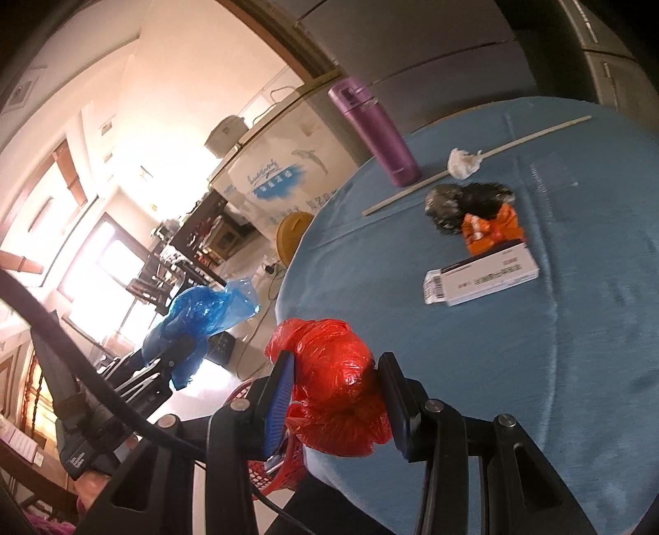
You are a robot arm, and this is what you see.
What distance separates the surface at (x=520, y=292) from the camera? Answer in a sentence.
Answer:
The camera sees the surface at (x=520, y=292) at a depth of 20.4 cm.
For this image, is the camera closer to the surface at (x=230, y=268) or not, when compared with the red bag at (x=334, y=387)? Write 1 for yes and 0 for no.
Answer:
0
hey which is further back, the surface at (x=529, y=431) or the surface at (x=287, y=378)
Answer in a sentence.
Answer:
Of the surface at (x=529, y=431) and the surface at (x=287, y=378), the one sitting further away is the surface at (x=529, y=431).
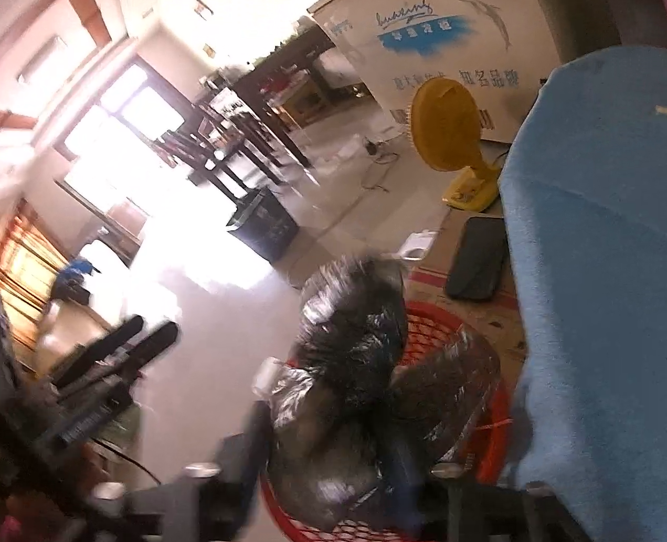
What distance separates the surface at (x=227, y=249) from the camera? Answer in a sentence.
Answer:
The camera sees the surface at (x=227, y=249) at a depth of 215.4 cm.
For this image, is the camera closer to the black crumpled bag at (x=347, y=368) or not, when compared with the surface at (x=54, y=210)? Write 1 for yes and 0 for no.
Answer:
1
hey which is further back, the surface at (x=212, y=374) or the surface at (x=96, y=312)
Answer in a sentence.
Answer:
Of the surface at (x=212, y=374) and the surface at (x=96, y=312), the one sitting further away is the surface at (x=96, y=312).
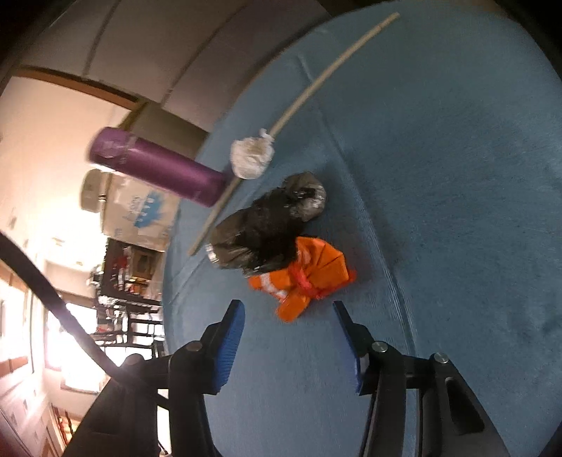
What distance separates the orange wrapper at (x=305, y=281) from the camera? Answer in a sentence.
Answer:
The camera sees the orange wrapper at (x=305, y=281) at a depth of 15.4 cm.
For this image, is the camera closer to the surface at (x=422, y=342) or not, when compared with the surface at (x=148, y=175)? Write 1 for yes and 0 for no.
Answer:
1
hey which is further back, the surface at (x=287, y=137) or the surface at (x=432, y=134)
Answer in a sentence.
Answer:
Of the surface at (x=287, y=137) and the surface at (x=432, y=134), the one sitting further away is the surface at (x=287, y=137).
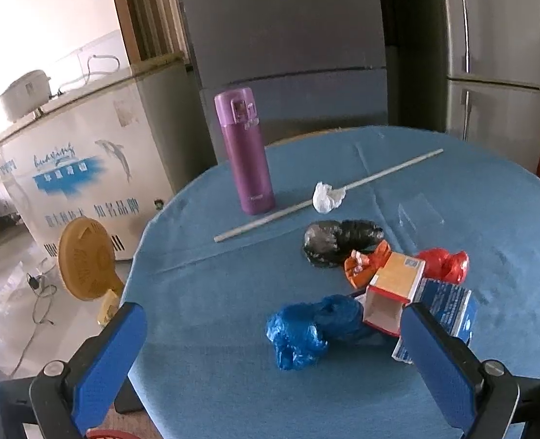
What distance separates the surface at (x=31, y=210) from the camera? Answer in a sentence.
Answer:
The camera sees the surface at (x=31, y=210) at a depth of 124.7 cm.
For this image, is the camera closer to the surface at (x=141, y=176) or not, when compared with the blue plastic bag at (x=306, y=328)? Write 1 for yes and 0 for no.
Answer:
0
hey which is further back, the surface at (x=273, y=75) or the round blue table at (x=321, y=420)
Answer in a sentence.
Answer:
Of the surface at (x=273, y=75) and the round blue table at (x=321, y=420), the one sitting further away is the surface at (x=273, y=75).
